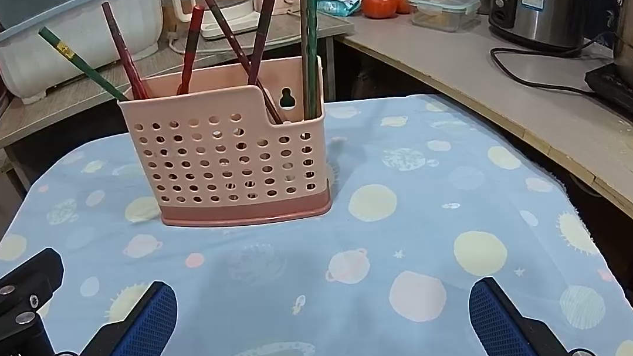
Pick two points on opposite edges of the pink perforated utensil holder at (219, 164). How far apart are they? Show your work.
Real size ~ 16.1 cm
Edges: (216, 66), (236, 224)
Apparent size = sqrt((236 - 216)**2 + (224 - 66)**2) = 159 px
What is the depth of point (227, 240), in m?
0.350
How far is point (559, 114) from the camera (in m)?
0.453
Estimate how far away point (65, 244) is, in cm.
34.8
